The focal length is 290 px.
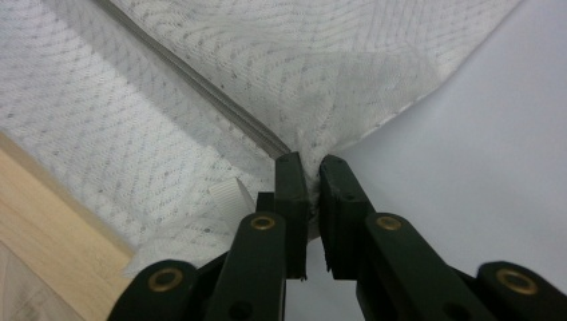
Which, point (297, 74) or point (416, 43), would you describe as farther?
point (416, 43)

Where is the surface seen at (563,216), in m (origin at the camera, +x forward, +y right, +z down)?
(0.153, 0.148, 0.029)

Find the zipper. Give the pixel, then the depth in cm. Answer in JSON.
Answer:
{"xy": [201, 86], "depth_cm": 15.3}

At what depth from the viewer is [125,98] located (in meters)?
0.16

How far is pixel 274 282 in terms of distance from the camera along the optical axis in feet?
0.17

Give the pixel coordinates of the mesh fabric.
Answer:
(312, 157)

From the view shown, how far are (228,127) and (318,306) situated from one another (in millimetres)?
102

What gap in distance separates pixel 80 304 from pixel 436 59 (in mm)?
226

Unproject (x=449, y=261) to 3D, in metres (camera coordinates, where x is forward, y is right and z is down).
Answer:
(0.147, 0.085, 0.052)

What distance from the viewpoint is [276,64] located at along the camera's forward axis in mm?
129

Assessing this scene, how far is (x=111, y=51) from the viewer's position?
0.16 meters

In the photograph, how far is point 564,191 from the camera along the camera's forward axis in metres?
0.15

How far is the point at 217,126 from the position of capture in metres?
0.15

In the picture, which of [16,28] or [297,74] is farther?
[16,28]

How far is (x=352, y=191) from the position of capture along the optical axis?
0.08 meters

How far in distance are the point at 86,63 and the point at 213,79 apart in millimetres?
81

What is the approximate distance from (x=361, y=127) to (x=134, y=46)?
0.436 ft

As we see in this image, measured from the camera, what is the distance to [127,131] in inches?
6.02
